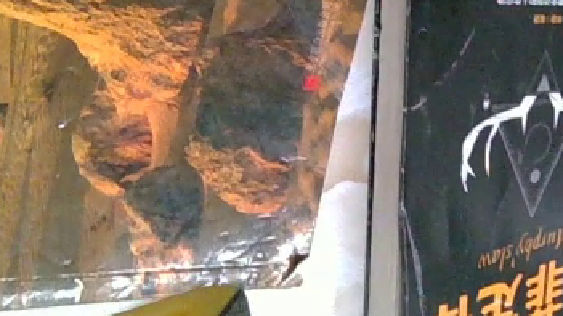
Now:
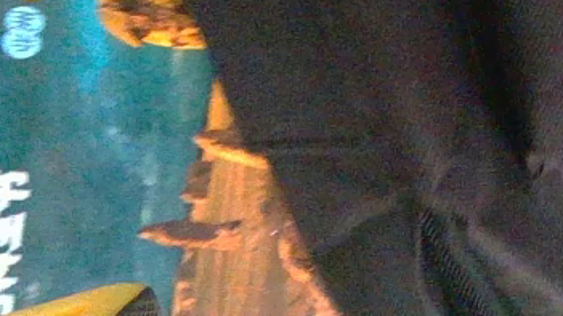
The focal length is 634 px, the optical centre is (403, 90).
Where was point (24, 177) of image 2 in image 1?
out of view
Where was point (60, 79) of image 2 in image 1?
out of view
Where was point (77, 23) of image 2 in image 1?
out of view
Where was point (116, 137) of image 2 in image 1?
out of view
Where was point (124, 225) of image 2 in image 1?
out of view
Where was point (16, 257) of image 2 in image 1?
out of view
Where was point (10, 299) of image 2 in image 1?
out of view
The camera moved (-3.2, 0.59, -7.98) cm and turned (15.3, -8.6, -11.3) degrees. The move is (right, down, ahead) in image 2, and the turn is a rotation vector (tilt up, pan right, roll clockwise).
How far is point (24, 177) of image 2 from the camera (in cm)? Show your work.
In image 1: out of view, so can't triangulate
Estimated depth ≈ 20.0 cm
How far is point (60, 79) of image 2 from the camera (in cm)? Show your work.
In image 1: out of view, so can't triangulate
Estimated depth ≈ 20.2 cm
